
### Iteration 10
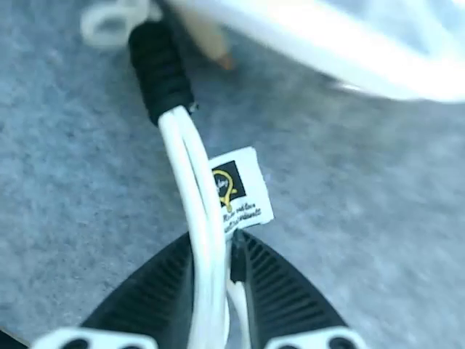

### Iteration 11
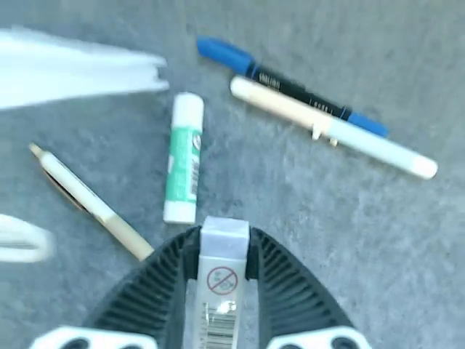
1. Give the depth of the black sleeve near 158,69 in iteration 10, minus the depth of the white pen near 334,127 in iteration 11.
-10.0 centimetres
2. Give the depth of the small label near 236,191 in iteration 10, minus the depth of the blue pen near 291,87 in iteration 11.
-9.0 centimetres
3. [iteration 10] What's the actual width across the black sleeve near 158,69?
1.6 centimetres
